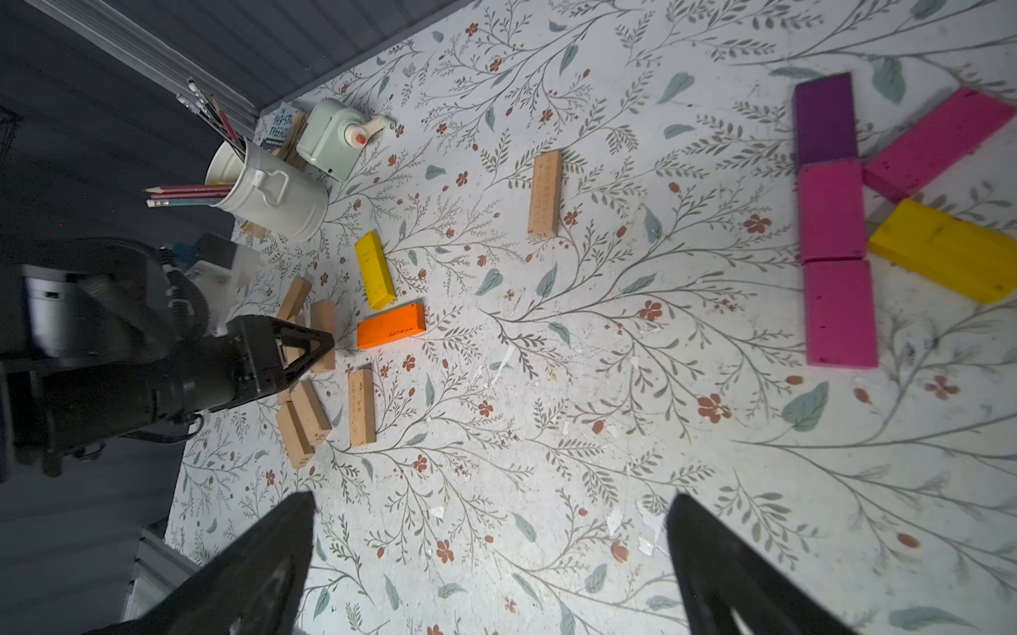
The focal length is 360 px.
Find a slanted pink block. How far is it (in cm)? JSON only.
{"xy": [838, 281], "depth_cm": 21.8}
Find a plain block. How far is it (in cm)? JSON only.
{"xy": [831, 208], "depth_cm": 22.6}
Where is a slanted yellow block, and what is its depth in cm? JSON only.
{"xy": [379, 287], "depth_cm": 41.3}
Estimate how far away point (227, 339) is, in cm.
30.0
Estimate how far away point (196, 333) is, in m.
0.285
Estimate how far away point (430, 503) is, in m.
0.339
